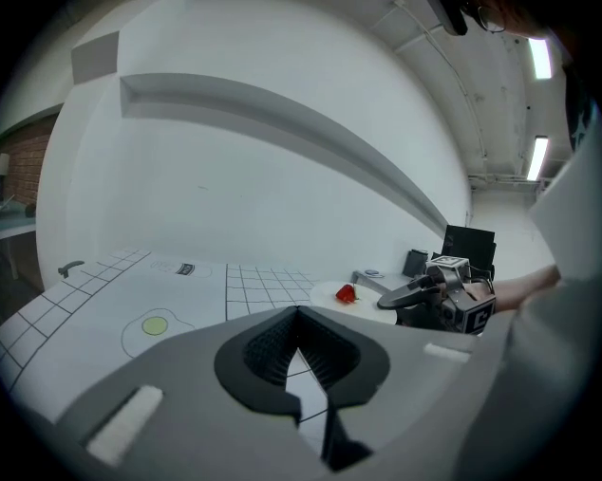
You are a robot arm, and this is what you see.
| distance camera to point (423,163) (meters) | 0.876 |
| camera-to-plate seen at (370,305) distance (meters) | 0.233 |
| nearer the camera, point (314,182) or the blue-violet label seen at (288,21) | No blue-violet label in view |
